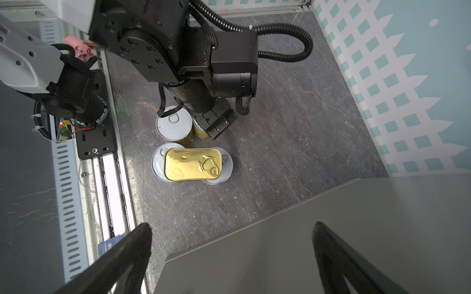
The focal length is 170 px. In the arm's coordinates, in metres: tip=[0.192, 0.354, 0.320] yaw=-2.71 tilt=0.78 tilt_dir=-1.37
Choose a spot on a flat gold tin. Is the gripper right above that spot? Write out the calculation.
Flat gold tin: at (192, 164)
Going straight down, the gripper lands at: (200, 203)
Error right in the picture ≈ -0.024 m
Error up in the picture ≈ 0.068 m
Picture right, in the arm's axes = (cos(yaw), sin(yaw)) = (cos(-2.71), sin(-2.71)) = (-0.908, -0.418)
Picture up, in the arm's axes = (-sin(yaw), cos(yaw)) = (0.418, -0.908)
Move = error right * picture right + error up * picture up = -0.024 * (-0.908, -0.418) + 0.068 * (0.418, -0.908) = (0.050, -0.052) m
Target = tip + move = (0.192, 0.354) + (0.050, -0.052) = (0.242, 0.302) m
Distance to move = sqrt(0.050^2 + (-0.052)^2) = 0.072 m
Lined up (within 0.02 m)? 0.072 >= 0.02, so no
